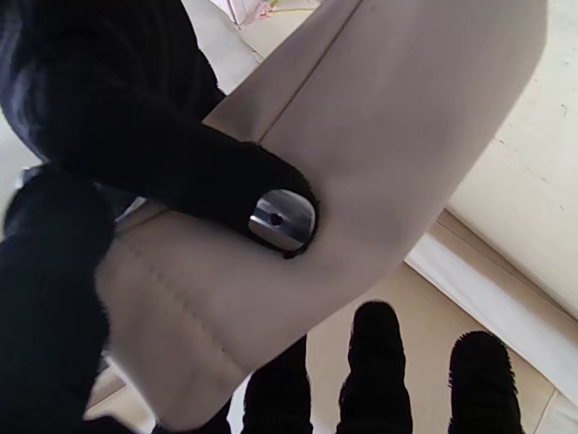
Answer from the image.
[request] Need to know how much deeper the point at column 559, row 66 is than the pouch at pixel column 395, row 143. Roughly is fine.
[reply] Roughly 13 centimetres
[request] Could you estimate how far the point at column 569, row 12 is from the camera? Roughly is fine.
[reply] Roughly 22 centimetres
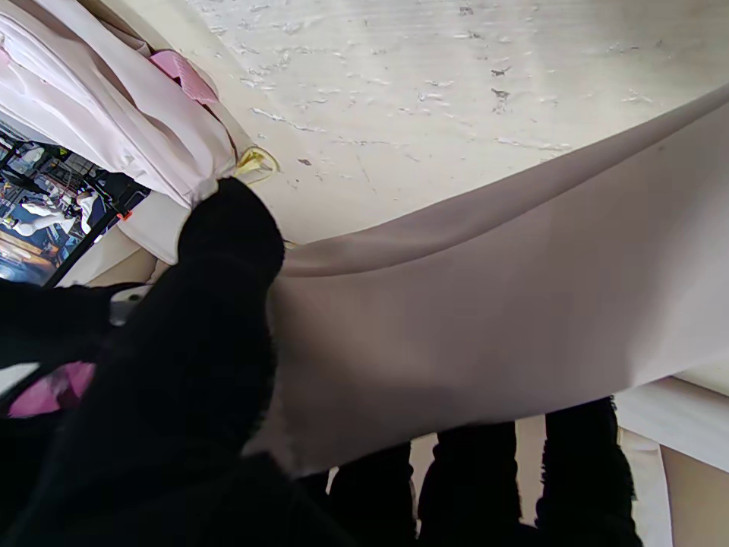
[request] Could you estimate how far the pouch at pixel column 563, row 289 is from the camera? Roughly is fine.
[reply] Roughly 10 centimetres
